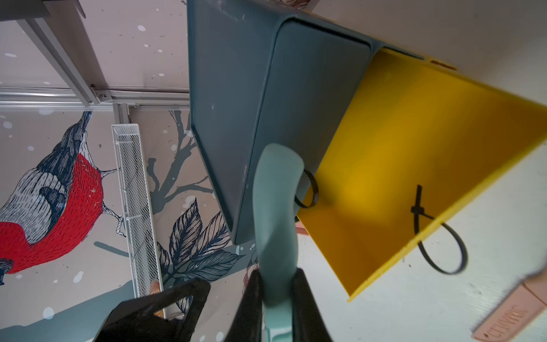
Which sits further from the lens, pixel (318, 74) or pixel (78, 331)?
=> Pixel (78, 331).
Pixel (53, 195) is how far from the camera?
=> Approx. 0.457 meters.
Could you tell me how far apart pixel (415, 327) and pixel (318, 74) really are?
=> Approx. 0.346 meters.
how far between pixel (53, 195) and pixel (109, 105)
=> Approx. 0.240 meters.
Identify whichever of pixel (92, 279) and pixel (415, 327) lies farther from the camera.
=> Pixel (92, 279).
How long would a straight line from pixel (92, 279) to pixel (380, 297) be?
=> Approx. 0.644 meters.
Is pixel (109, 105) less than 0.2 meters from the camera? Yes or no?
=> No.
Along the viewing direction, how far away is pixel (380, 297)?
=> Approx. 0.306 meters.
